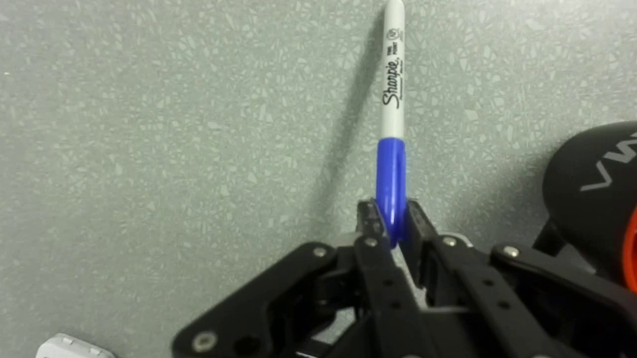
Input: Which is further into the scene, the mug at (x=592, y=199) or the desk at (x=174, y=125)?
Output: desk
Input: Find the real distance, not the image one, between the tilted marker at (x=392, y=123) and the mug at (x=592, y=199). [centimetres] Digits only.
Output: 10
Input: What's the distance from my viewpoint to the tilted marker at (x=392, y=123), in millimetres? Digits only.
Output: 181
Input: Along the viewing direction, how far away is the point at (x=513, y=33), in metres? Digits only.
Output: 0.21
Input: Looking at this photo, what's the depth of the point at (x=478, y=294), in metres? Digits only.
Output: 0.09
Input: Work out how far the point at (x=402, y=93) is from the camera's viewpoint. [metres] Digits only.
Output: 0.19
